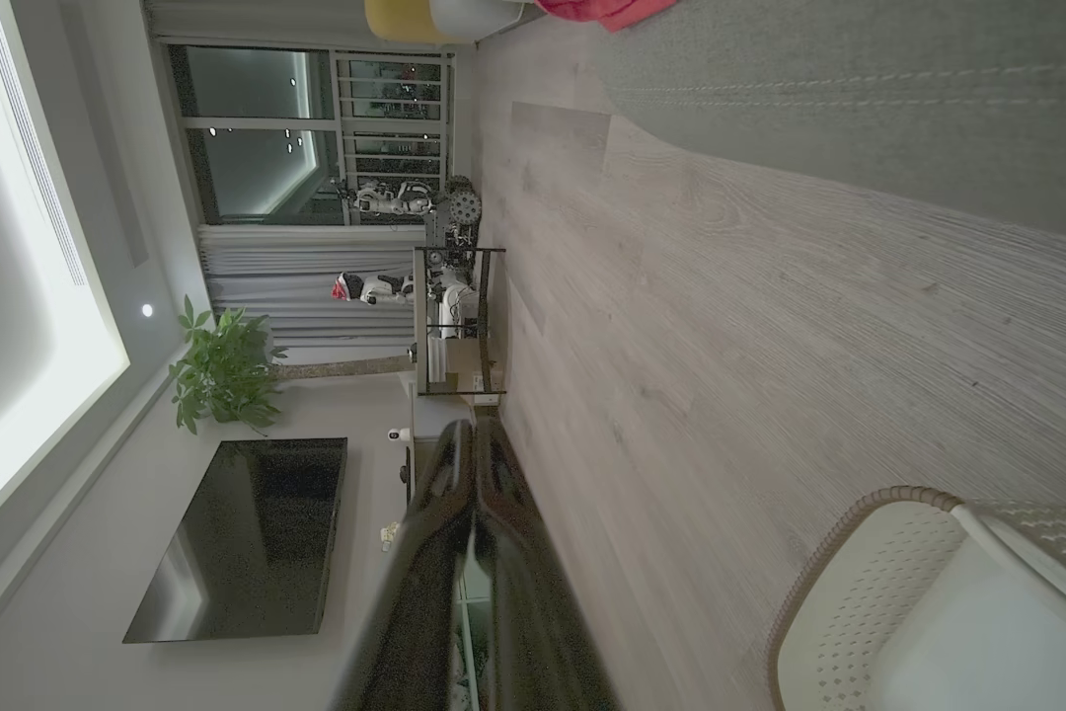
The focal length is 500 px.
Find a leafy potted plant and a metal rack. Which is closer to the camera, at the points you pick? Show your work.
Leafy potted plant: at (223, 369), depth ≈ 367.4 cm
Metal rack: at (457, 322), depth ≈ 314.9 cm
Depths: 314.9 < 367.4
Closer to the camera: metal rack
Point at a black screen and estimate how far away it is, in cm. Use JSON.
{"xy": [255, 538], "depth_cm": 248.5}
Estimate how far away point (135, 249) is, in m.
3.863
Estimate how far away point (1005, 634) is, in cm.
35.3
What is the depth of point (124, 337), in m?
3.644
